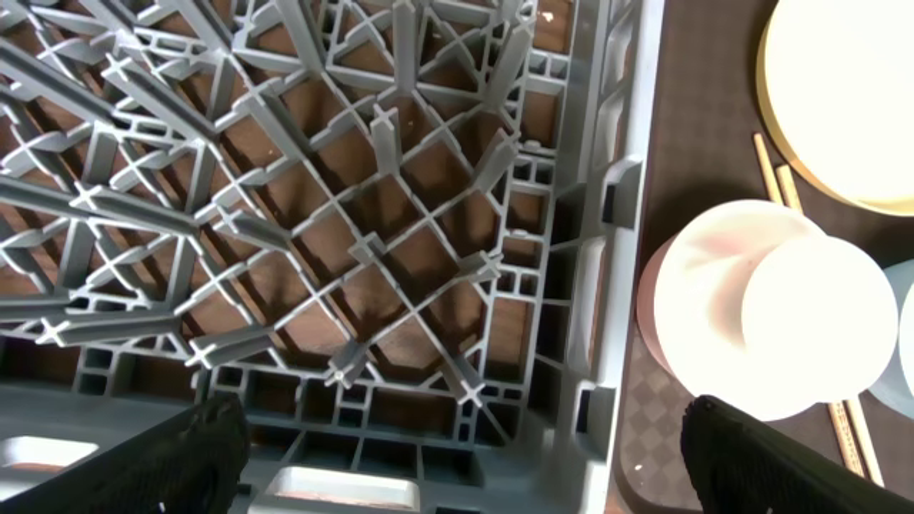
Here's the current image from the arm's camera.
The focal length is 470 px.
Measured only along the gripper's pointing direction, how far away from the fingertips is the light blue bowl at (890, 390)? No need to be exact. 14 centimeters.
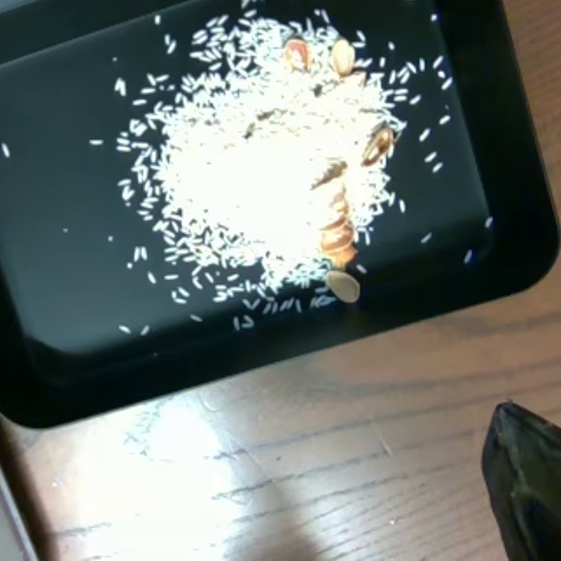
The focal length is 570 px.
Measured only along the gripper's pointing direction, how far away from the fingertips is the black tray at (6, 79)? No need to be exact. 23 centimeters.
